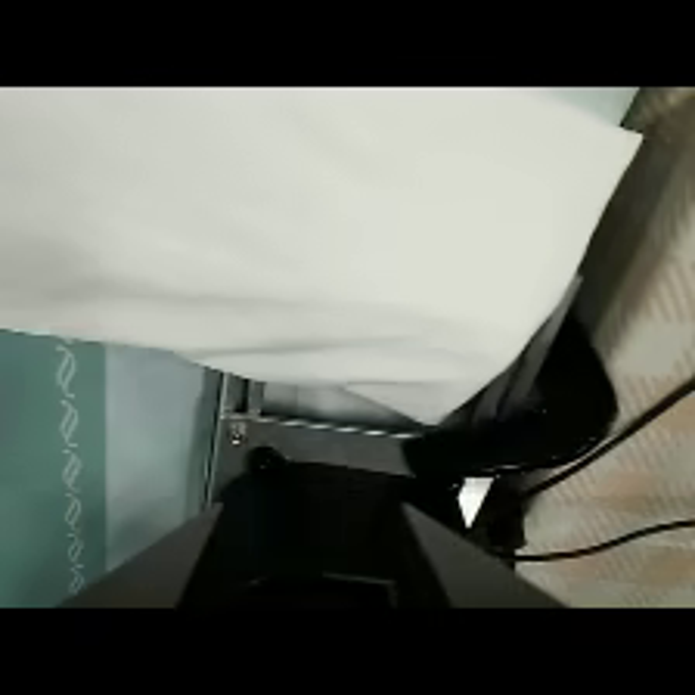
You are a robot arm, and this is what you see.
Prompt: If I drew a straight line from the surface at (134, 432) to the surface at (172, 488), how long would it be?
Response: 4.8 centimetres

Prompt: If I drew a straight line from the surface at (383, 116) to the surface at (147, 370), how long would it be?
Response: 17.7 centimetres

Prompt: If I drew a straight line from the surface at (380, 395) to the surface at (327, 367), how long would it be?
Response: 3.8 centimetres

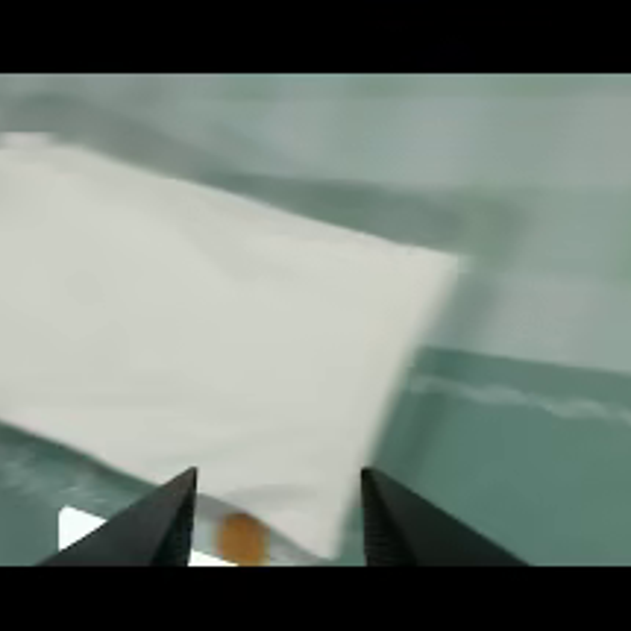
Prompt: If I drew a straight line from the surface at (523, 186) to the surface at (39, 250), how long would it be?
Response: 31.7 centimetres

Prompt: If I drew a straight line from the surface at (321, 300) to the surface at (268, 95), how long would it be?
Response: 11.9 centimetres

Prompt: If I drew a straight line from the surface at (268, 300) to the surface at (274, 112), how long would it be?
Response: 10.4 centimetres

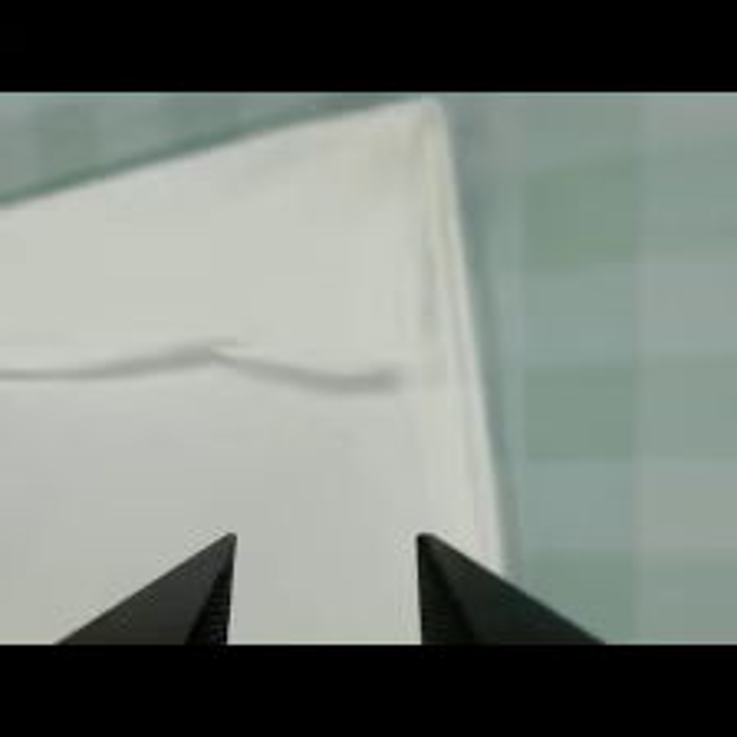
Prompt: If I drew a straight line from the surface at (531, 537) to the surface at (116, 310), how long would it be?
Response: 22.5 centimetres

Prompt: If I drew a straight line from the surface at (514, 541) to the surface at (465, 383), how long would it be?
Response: 7.0 centimetres

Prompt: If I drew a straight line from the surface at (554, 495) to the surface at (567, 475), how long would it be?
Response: 1.0 centimetres

